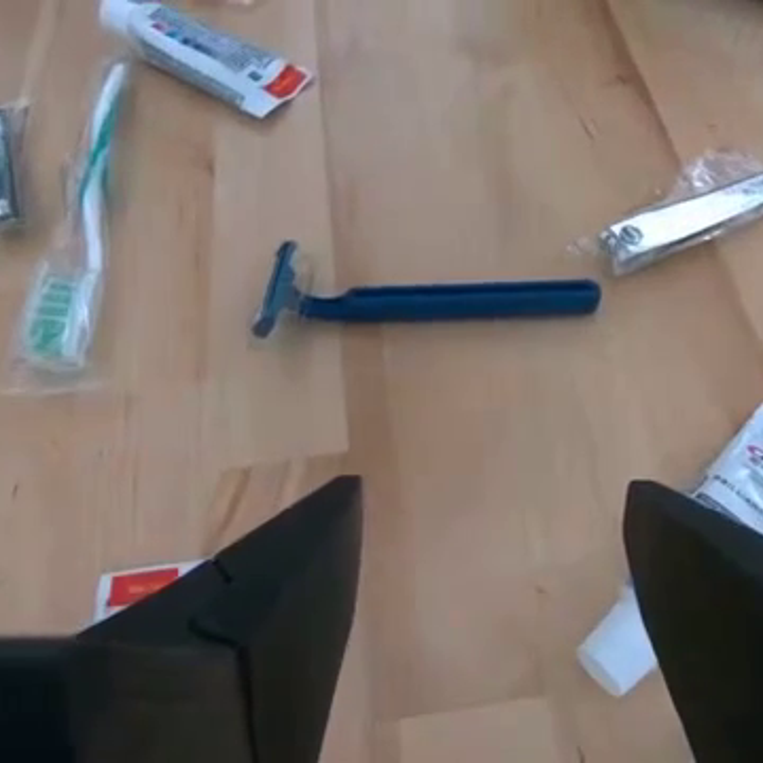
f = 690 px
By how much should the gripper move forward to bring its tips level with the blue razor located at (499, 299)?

About 5.2in along the axis.

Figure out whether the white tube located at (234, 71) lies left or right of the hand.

Should be left.

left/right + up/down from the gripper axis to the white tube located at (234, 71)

Shift 4.0in to the left and 3.1in up.

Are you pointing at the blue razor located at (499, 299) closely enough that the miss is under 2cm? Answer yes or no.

Yes.

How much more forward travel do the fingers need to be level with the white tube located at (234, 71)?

It's 9.0in.

